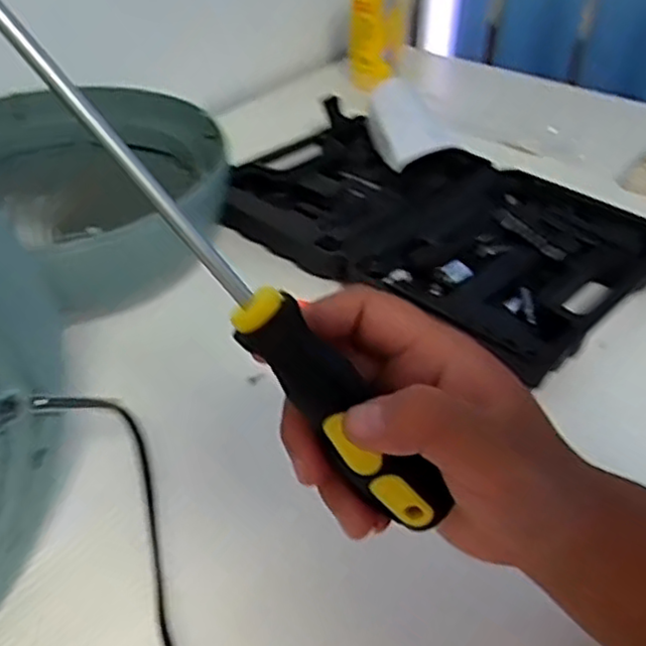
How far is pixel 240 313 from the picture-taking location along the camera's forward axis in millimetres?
215

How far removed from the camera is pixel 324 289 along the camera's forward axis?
1.780 feet

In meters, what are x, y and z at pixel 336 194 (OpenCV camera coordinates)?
(0.011, -0.111, 0.614)

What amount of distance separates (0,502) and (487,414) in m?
0.206

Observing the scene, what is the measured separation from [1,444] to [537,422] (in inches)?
8.32

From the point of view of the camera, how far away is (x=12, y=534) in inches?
12.04

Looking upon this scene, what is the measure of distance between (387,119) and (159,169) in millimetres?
214

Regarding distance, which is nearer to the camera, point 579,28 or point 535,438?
point 535,438

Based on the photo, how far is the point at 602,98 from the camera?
84.1 centimetres

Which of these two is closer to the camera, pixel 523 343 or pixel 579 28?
pixel 523 343

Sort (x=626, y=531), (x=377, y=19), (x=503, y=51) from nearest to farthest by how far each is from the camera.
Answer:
(x=626, y=531)
(x=377, y=19)
(x=503, y=51)

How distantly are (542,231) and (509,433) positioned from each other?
0.362m

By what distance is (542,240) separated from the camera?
537 mm

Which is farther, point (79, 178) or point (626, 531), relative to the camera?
point (79, 178)

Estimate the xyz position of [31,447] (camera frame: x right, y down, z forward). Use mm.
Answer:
(-128, 55, 307)

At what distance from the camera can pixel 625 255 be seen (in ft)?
1.747

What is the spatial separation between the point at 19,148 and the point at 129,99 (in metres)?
0.107

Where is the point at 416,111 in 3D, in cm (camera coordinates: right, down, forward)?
(9.2, -20.6, 69.8)

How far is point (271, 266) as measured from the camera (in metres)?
0.570

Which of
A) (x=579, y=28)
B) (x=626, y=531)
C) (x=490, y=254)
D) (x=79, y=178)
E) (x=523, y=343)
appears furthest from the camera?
(x=579, y=28)

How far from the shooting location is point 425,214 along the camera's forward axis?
1.949 feet

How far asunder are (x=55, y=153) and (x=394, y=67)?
44.4 cm

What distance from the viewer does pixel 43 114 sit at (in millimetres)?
610
